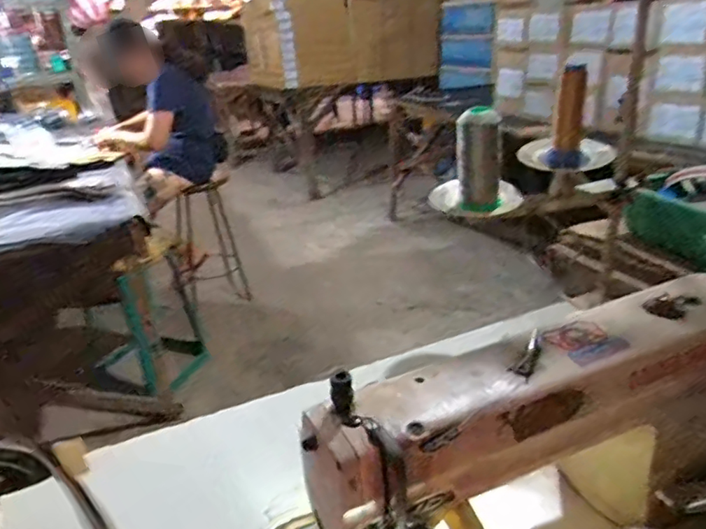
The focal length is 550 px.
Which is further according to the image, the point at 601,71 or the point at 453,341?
the point at 601,71

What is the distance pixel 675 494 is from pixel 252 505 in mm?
412

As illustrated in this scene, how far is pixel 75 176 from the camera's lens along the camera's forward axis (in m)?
1.85

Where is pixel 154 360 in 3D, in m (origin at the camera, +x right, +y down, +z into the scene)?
(-0.721, 0.351, 1.999)

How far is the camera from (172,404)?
2020 mm

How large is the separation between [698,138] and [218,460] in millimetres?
1833

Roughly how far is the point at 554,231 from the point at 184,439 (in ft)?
2.06

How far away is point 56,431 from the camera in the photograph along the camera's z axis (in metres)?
1.92

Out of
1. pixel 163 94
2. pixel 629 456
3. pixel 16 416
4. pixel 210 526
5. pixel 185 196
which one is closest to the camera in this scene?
pixel 629 456

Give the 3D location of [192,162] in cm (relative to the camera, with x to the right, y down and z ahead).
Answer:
(-67.8, -43.0, 233.3)

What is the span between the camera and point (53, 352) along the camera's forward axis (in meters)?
1.91

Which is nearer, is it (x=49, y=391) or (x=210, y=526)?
(x=210, y=526)

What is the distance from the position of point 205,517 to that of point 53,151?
7.672ft

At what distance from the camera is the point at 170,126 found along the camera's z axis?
2.25 m

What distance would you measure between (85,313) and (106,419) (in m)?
0.39

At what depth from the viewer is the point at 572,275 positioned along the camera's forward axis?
3.341 feet

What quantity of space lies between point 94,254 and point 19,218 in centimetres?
46.3

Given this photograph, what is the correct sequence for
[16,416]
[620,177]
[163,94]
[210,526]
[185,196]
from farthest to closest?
1. [185,196]
2. [163,94]
3. [16,416]
4. [620,177]
5. [210,526]

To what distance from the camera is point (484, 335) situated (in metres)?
0.87

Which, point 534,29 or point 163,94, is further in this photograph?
point 534,29

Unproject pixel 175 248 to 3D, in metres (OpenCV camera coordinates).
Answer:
(-0.801, -0.072, 2.488)

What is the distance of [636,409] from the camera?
0.45 m

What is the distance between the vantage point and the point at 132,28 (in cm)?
215.9
